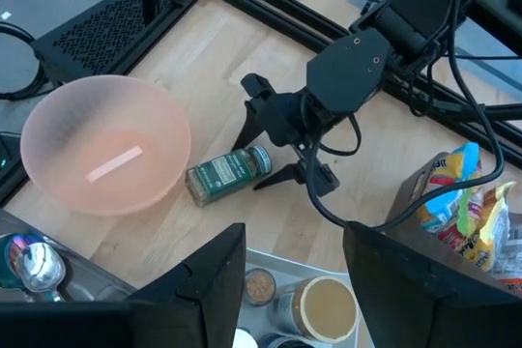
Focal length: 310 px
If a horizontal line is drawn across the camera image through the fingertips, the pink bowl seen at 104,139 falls above it.
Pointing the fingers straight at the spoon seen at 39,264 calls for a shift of 24 cm left and 13 cm down.
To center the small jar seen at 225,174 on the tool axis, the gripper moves 6 cm left and 7 cm down.
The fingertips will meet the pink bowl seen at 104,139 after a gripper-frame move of 22 cm left, 4 cm down and 30 cm forward.
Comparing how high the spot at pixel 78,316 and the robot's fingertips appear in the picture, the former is lower.
